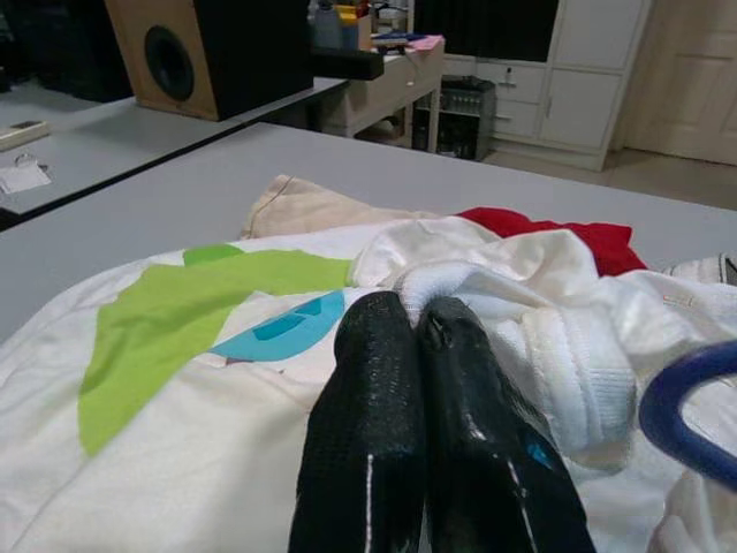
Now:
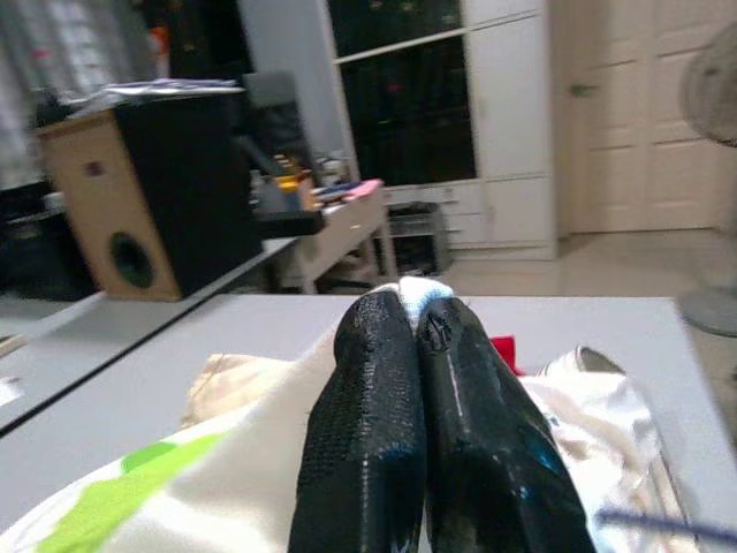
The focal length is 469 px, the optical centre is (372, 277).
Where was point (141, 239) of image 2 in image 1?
[182, 39]
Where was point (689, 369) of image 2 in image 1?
out of view
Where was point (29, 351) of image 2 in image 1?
[55, 142]
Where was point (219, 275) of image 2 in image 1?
[261, 104]
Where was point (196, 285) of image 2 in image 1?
[235, 109]
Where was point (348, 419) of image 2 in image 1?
on the gripper
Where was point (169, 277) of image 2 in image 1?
[208, 92]
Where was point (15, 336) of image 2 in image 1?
[41, 123]
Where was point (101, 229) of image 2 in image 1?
[140, 19]
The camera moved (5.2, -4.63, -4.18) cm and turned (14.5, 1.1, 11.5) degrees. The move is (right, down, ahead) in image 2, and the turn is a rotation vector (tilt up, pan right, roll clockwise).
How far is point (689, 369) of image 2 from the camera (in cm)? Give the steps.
Match in image 1: out of view, so can't triangulate
Depth ≈ 44.1 cm
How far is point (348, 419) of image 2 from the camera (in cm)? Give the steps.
Match in image 1: it moves with the camera, so can't triangulate
Depth ≈ 6.1 cm
